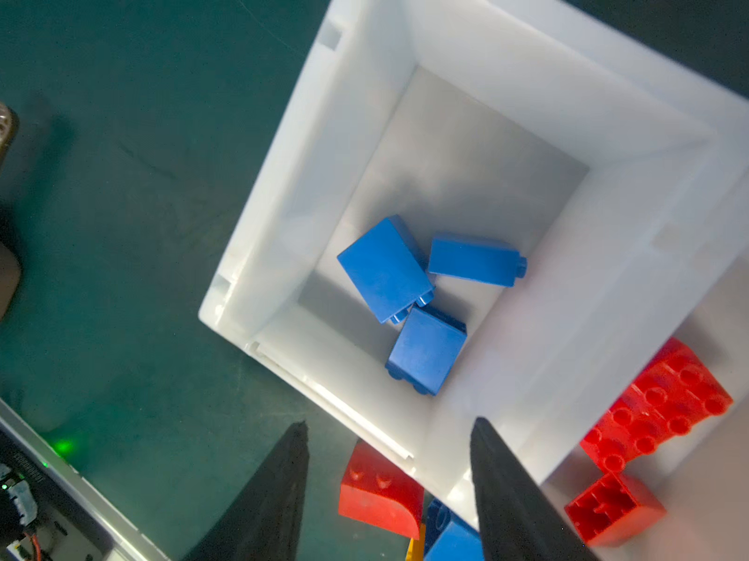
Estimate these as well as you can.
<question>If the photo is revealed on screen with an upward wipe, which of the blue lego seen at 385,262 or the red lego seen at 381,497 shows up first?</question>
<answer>the red lego</answer>
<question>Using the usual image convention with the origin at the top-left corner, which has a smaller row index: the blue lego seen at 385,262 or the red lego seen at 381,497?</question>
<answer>the blue lego</answer>
